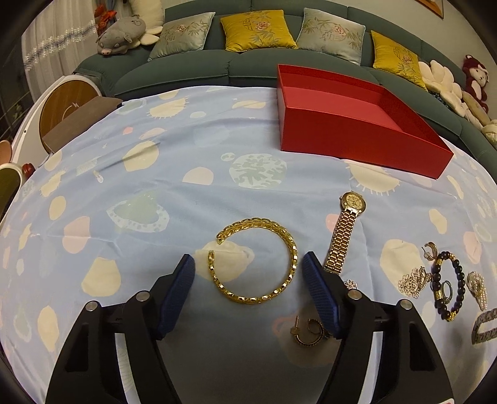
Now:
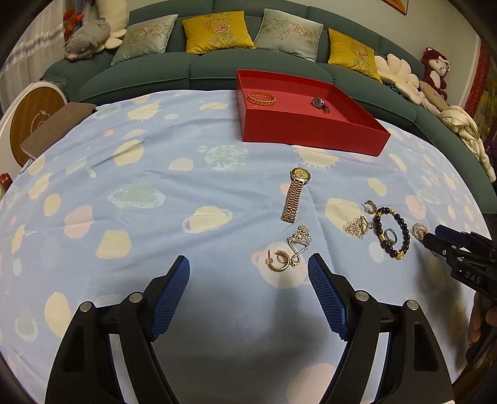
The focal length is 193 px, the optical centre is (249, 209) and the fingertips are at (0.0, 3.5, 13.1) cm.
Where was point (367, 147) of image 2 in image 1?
[427, 166]
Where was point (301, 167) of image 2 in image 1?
[354, 191]
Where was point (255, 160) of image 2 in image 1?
[295, 177]
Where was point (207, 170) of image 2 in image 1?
[229, 187]
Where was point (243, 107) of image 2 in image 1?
[282, 105]
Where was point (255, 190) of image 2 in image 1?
[291, 221]
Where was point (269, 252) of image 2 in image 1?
[296, 319]
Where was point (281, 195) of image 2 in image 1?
[325, 232]
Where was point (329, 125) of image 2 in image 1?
[386, 135]
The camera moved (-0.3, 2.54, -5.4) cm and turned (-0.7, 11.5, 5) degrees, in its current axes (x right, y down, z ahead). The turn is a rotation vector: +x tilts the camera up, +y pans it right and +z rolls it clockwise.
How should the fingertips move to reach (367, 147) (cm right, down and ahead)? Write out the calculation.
Same point in image 1: (427, 166)
Lens distortion: too large to triangulate
Depth ≈ 25.8 cm
Right of the camera ≈ 18.9 cm
Down from the camera ≈ -10.0 cm
Offset = (right, down, depth) - fingertips = (18.9, -10.0, 25.8) - (0.0, 3.5, 13.1) = (18.9, -13.5, 12.7) cm
Between the fingers? no
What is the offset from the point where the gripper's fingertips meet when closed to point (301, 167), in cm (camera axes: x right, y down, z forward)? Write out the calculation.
Same point in image 1: (354, 191)
Lens distortion: large, but it mostly cancels out here
Without the rotation = (354, 191) rotated by (0.7, -11.5, -5) degrees = (306, 183)
Disparity in y = 183 - 167 = 16 px
Pixels from centre = 183 - 209 = -26 px
Depth = (focal length × move down - pixels from centre × move ahead) / disparity = (193 × 2.54 - (-26) × (-5.4)) / 16 = (490.22 - 140.4) / 16 = 349.82 / 16 = 21.9 cm
Right of the camera ≈ 6.1 cm
Down from the camera ≈ -4.9 cm
Offset = (right, down, depth) - fingertips = (6.1, -4.9, 21.9) - (0.0, 3.5, 13.1) = (6.1, -8.4, 8.8) cm
Between the fingers? no
